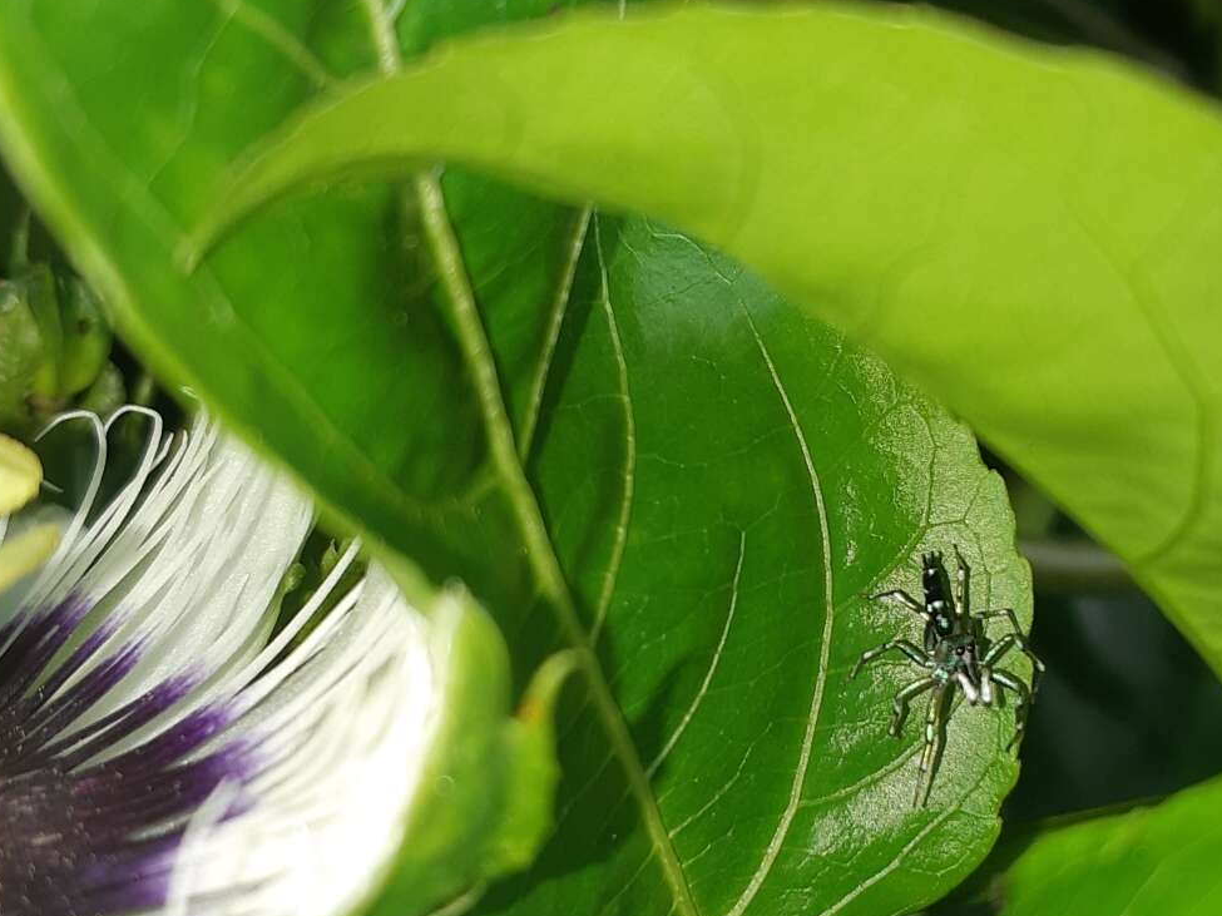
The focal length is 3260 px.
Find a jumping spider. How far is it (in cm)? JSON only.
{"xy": [953, 659], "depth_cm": 14.3}
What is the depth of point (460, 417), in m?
0.129
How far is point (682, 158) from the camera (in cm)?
10.8
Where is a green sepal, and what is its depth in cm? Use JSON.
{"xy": [465, 783], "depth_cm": 11.3}
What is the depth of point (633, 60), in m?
0.105
